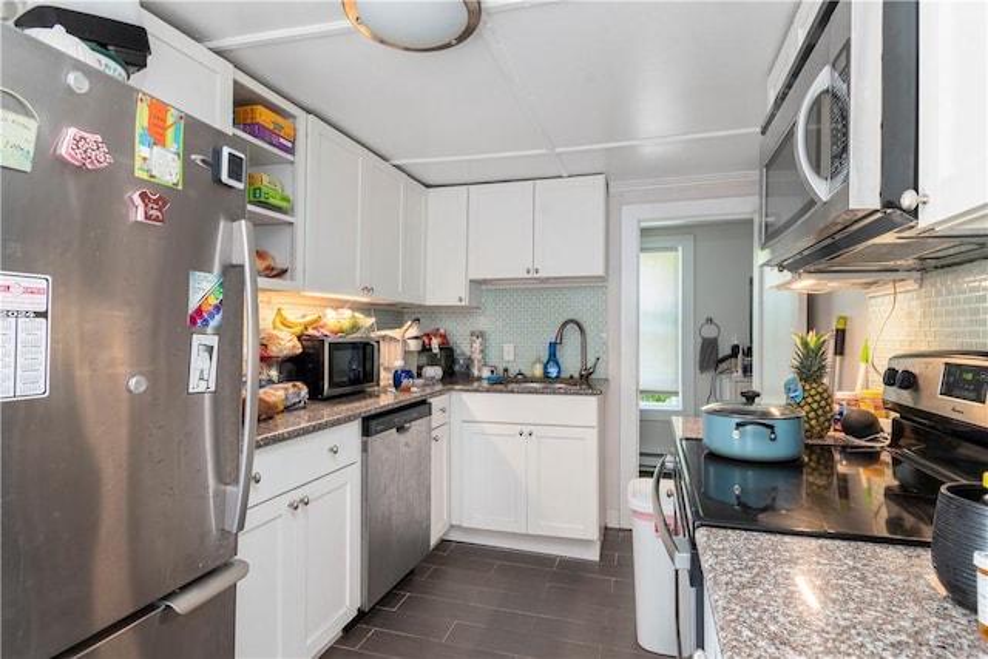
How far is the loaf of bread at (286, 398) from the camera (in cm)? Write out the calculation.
Opposite edges: (258, 404), (307, 391)
Real span ≈ 19.1 cm
Span in pixels = √((307 - 258)² + (404 - 391)²) = 51 px
Focal length ≈ 510 px
Distance = focal length · real span / span in pixels = 510 · 19.1 / 51 = 191.0 cm
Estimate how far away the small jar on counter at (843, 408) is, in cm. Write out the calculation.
Opposite edges: (839, 391), (839, 430)
Real span ≈ 13.6 cm
Span in pixels = 430 - 391 = 39 px
Distance = focal length · real span / span in pixels = 510 · 13.6 / 39 = 177.8 cm
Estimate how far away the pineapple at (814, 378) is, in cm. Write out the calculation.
Opposite edges: (809, 330), (815, 439)
Real span ≈ 35.9 cm
Span in pixels = √((815 - 809)² + (439 - 330)²) = 109 px
Distance = focal length · real span / span in pixels = 510 · 35.9 / 109 = 168.0 cm
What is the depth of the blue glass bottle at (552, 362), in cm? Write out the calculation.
Opposite edges: (550, 340), (553, 379)
Real span ≈ 25.7 cm
Span in pixels = √((553 - 550)² + (379 - 340)²) = 39 px
Distance = focal length · real span / span in pixels = 510 · 25.7 / 39 = 336.1 cm
